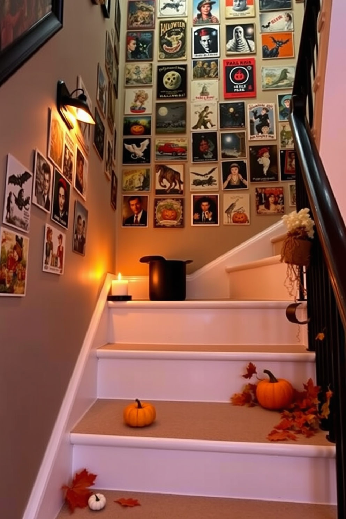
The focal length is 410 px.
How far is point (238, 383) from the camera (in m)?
1.669
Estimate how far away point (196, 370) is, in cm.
168.4
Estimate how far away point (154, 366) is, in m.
1.703
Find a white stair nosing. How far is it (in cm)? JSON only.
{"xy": [203, 444], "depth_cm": 137.7}
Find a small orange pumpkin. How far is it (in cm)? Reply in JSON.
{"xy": [274, 392], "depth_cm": 154.5}
